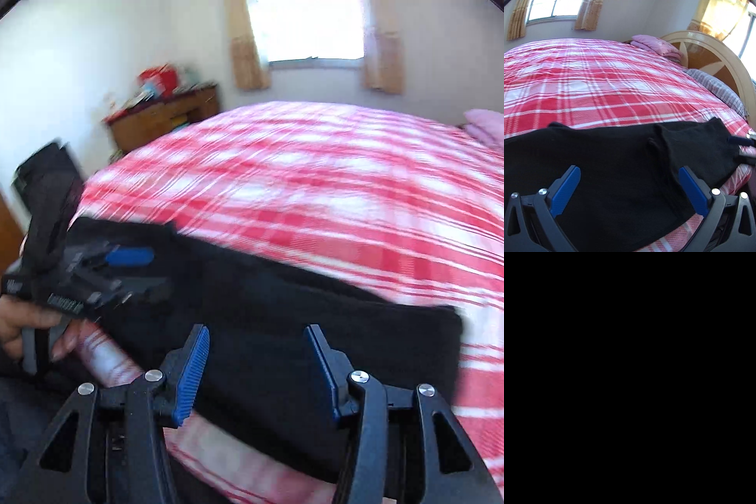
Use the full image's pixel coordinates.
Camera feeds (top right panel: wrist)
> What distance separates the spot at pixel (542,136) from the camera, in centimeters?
10.4 centimeters
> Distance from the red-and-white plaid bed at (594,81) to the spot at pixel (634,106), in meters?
0.118 meters
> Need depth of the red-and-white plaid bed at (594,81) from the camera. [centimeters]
25.5 centimeters
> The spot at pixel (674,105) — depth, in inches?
10.7 inches
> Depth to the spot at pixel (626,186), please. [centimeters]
11.3 centimeters
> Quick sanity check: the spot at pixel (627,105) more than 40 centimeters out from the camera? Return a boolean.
false
